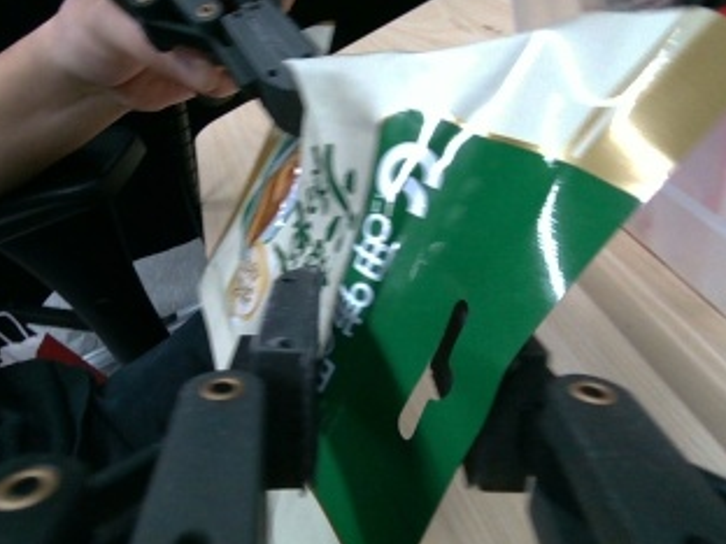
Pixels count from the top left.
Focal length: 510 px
viewer distance to the packet located at (x=440, y=189): 10.9cm.
viewer distance to the spot at (x=189, y=263): 144.9cm.
viewer distance to the spot at (x=662, y=273): 20.3cm.
viewer distance to the spot at (x=187, y=280): 140.6cm.
